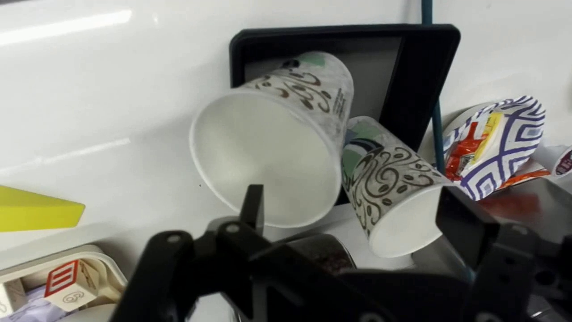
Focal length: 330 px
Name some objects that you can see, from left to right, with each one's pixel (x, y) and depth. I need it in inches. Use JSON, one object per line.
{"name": "wooden letter block", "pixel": [12, 295], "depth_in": 11.4}
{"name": "yellow block", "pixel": [20, 210], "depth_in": 10.2}
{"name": "beige plastic container", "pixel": [33, 274], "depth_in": 12.0}
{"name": "wooden letter block", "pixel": [70, 286], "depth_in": 11.4}
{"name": "patterned paper cup", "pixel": [283, 130], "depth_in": 6.7}
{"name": "patterned paper cup", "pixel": [394, 193], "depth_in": 9.5}
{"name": "black tray", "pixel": [399, 72], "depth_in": 11.7}
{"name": "patterned paper bowl", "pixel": [519, 133], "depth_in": 15.7}

